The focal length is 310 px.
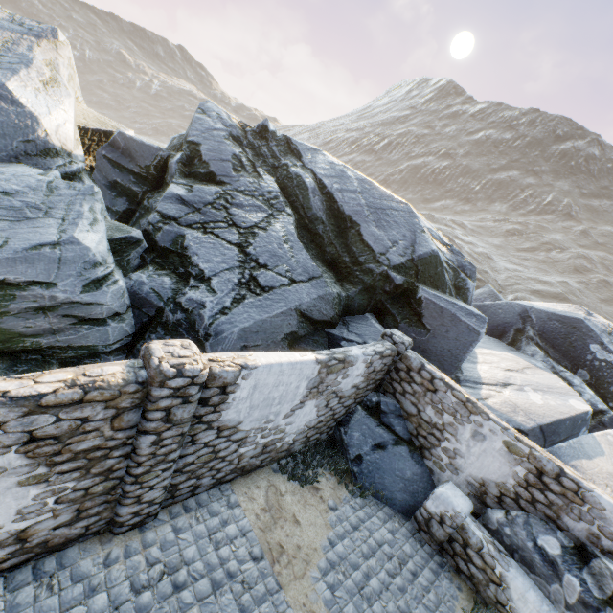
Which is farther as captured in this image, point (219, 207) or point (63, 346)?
point (219, 207)

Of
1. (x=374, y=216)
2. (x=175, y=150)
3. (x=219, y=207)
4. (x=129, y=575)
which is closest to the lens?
(x=129, y=575)

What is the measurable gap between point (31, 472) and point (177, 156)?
10.9 metres

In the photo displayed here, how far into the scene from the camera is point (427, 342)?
32.9 ft

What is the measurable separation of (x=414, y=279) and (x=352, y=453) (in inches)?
254

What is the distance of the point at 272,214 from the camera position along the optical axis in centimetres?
1030

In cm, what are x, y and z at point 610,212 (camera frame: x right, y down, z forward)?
(6124, -1900, 6172)

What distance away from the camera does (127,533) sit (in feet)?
15.9

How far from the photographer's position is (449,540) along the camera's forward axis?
660 cm

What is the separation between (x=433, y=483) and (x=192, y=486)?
5659 millimetres

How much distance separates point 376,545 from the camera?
20.7ft

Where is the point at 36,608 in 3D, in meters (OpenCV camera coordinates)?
(-3.36, 3.76, 3.82)

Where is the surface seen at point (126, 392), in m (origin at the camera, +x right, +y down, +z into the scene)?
(-2.12, 1.01, 3.61)

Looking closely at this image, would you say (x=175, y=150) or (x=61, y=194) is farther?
(x=175, y=150)

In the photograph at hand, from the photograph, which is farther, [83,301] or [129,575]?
[83,301]

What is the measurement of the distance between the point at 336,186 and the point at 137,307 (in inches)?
328

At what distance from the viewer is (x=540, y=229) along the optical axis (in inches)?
2135

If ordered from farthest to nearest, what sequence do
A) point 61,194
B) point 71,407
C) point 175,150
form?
point 175,150 > point 61,194 > point 71,407

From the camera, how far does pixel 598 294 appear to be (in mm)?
38594

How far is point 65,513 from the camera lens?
406 cm

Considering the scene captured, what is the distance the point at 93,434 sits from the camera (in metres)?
3.65

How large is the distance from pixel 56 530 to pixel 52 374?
249 centimetres

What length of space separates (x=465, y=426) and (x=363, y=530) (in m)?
3.20
